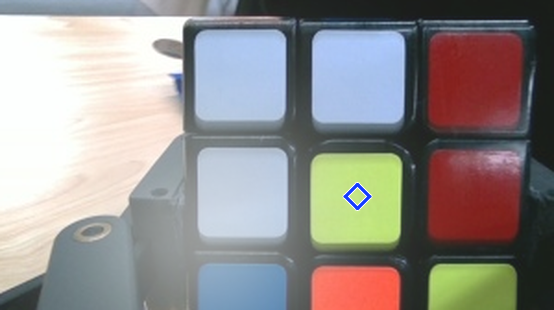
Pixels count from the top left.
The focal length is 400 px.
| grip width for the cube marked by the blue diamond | 16 millimeters. |
